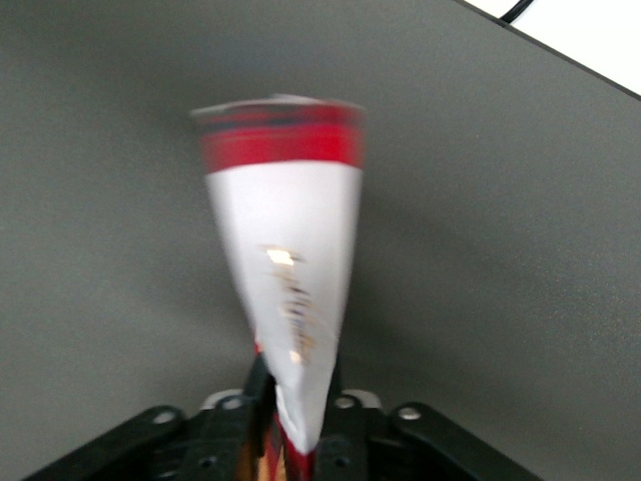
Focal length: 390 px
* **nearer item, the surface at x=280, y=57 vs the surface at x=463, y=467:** the surface at x=463, y=467
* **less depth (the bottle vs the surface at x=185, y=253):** no bottle in view
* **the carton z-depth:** 14 cm
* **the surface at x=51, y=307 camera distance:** 20 cm
